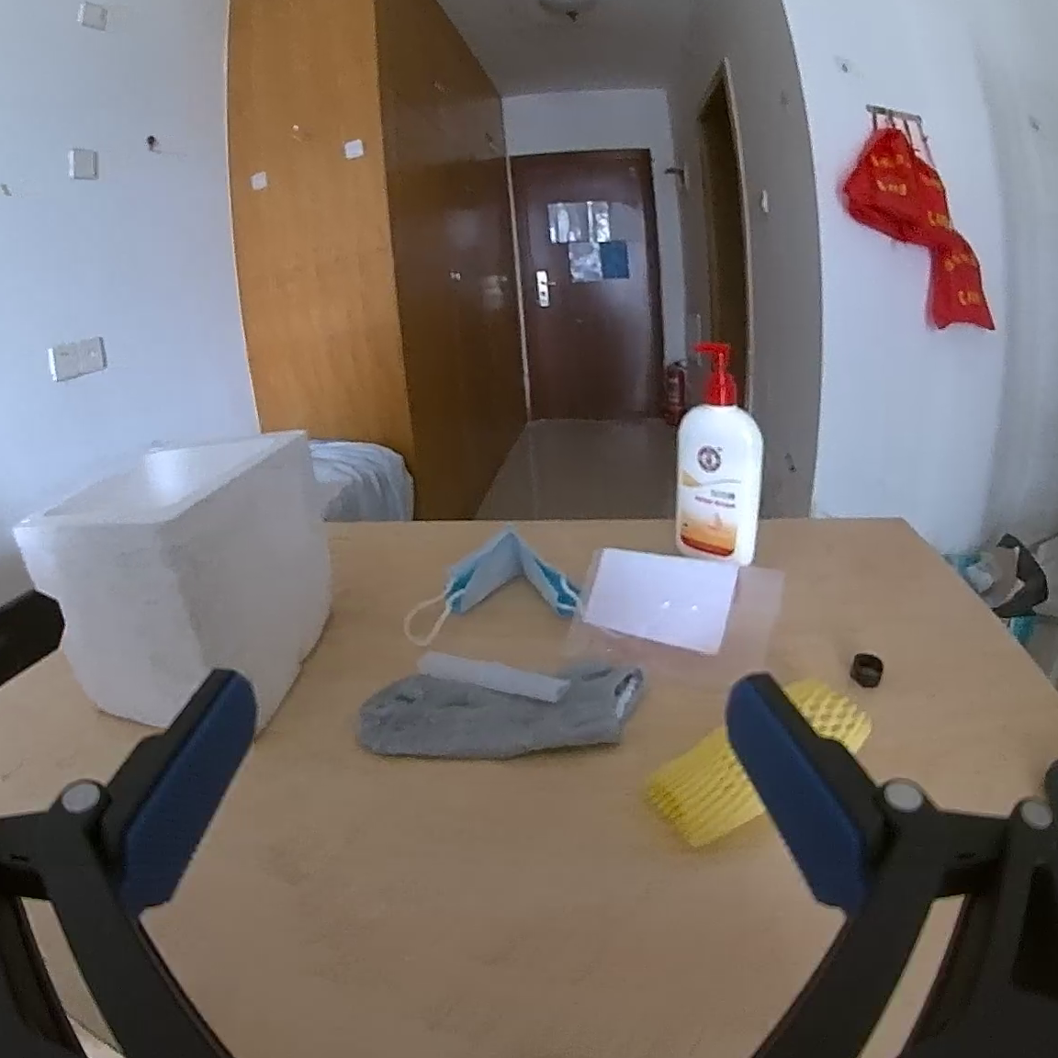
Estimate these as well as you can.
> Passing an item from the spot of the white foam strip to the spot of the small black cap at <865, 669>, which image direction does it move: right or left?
Right.
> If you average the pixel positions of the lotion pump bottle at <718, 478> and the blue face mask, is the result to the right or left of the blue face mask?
Right.
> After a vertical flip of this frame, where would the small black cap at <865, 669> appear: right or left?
Right.
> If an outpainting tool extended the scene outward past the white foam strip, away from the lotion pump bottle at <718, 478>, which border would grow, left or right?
Left.
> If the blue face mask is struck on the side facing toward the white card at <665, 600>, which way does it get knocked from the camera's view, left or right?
Left.
